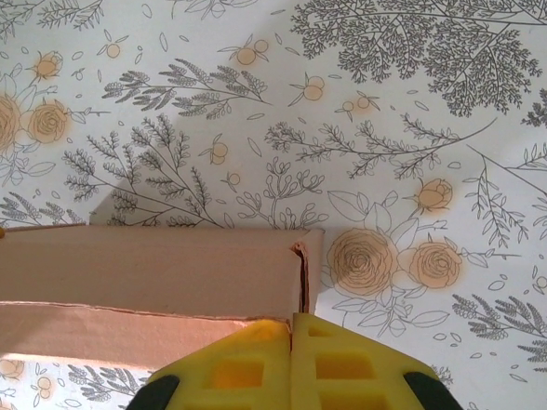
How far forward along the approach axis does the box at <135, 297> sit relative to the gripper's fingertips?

About 0.5 inches

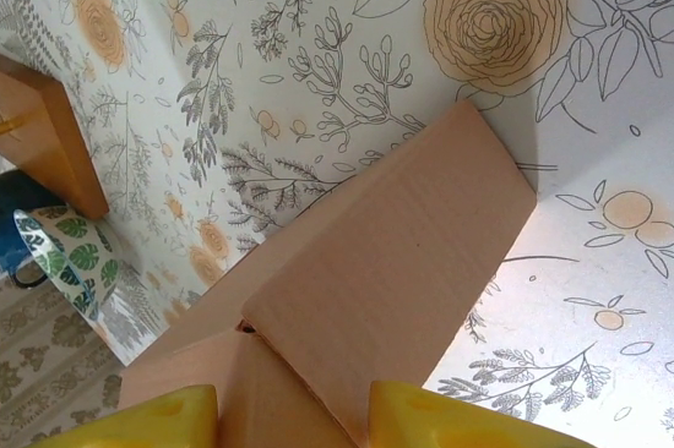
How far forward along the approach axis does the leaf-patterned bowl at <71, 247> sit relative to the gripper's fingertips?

About 11.0 inches

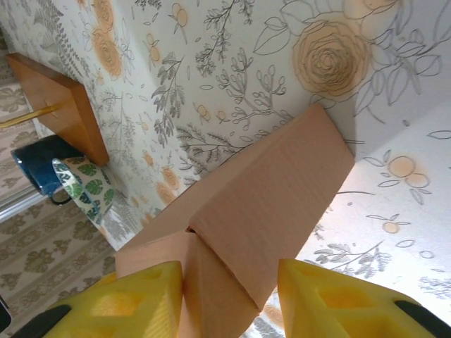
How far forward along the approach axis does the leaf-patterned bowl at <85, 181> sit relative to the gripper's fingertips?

About 10.8 inches

